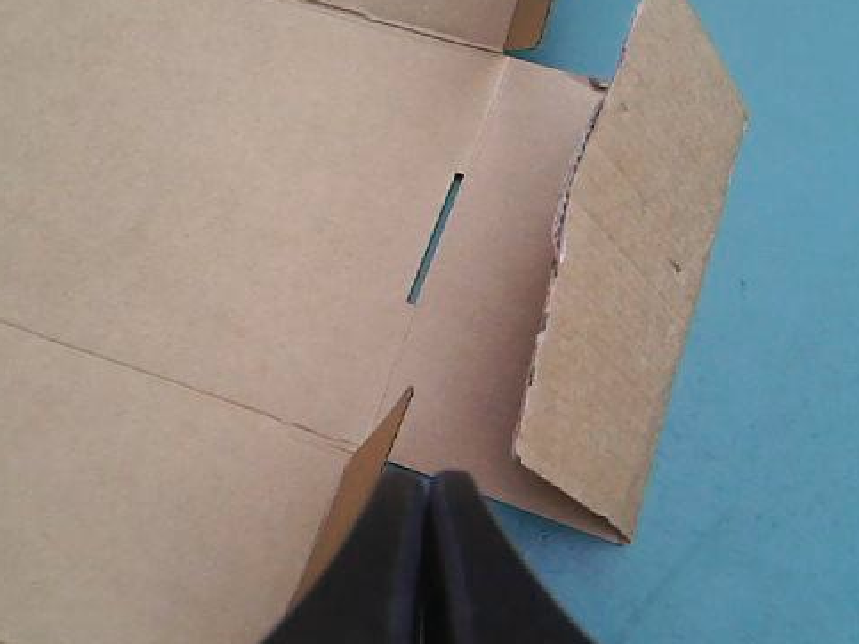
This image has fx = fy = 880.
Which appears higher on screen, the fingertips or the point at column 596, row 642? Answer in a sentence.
In the photo, the fingertips appear higher than the point at column 596, row 642.
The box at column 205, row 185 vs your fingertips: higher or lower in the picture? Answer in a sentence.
In the picture, the box at column 205, row 185 appears higher than the fingertips.
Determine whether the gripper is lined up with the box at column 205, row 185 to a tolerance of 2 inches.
No.
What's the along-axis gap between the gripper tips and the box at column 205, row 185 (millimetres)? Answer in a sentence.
Along the tool axis, the box at column 205, row 185 sits beyond the tool tip by 258 millimetres.
